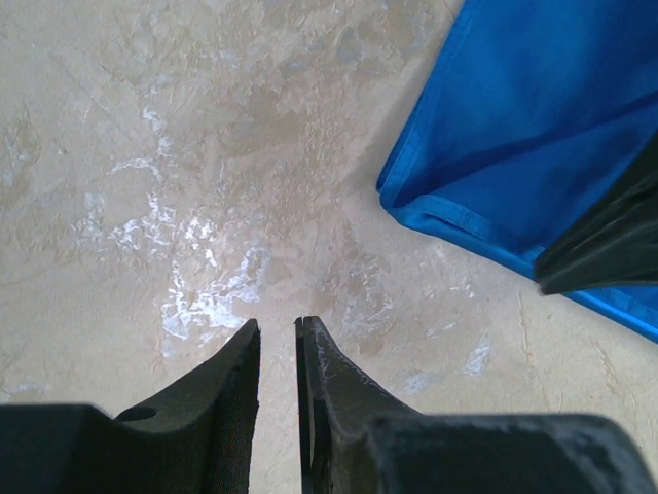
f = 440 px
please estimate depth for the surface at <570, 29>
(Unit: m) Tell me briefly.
The distance from the camera to the surface at <570, 29> is 0.211 metres.

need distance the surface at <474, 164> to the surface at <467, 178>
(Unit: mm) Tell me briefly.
The distance separating the surface at <474, 164> and the surface at <467, 178> is roughly 11 millimetres.

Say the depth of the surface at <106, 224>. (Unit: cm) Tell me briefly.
The camera sees the surface at <106, 224> at a depth of 20.6 centimetres.

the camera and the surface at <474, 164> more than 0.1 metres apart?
Yes

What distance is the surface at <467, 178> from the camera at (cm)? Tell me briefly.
Along the camera's viewing axis, the surface at <467, 178> is 21.2 centimetres out.

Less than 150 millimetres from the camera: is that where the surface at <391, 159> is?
No

